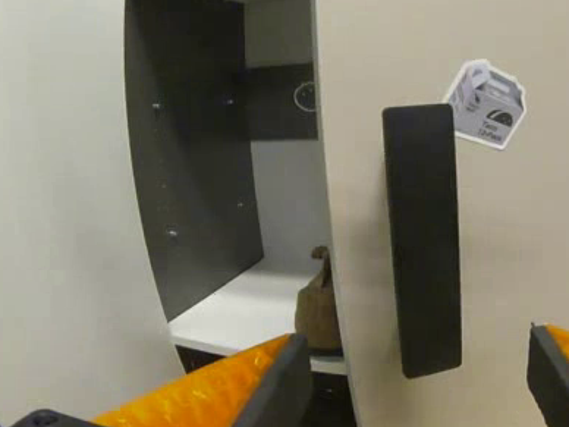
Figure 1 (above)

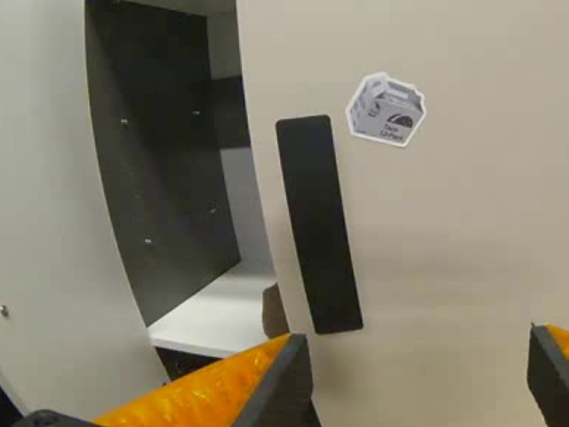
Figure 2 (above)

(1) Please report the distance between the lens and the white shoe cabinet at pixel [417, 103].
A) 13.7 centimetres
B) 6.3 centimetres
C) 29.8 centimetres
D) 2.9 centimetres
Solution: C)
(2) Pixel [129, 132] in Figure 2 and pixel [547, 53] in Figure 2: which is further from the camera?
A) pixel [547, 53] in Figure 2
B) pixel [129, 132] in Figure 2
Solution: B)
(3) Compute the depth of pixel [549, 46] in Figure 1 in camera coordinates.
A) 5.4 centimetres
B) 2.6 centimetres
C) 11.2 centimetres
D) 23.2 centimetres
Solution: D)
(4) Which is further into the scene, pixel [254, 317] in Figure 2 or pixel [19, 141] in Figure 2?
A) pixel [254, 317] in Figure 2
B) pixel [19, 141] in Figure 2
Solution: A)
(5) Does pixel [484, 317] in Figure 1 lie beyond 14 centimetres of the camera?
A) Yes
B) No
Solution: A)
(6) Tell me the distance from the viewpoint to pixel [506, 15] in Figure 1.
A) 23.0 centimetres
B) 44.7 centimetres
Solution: A)
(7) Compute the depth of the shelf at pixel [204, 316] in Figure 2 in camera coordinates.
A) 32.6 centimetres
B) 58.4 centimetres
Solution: B)
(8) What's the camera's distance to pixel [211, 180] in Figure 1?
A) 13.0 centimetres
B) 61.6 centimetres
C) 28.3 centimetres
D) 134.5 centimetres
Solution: B)
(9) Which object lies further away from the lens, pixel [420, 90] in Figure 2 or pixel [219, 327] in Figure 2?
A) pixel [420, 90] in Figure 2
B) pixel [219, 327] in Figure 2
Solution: B)
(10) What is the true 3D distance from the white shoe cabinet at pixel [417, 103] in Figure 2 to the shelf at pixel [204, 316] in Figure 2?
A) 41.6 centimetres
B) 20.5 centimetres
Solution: A)
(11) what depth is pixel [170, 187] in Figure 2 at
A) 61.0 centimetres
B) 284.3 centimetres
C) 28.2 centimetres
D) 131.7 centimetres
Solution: A)
